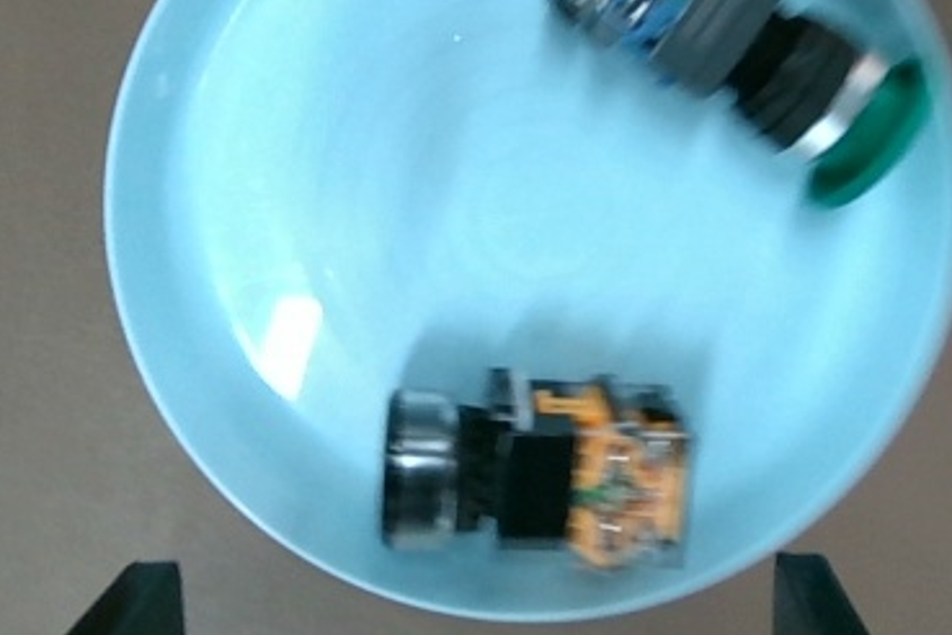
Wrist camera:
* **hand-frame displacement to the pale blue plate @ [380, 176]:** 2.8 cm to the left, then 6.2 cm up, then 6.8 cm forward
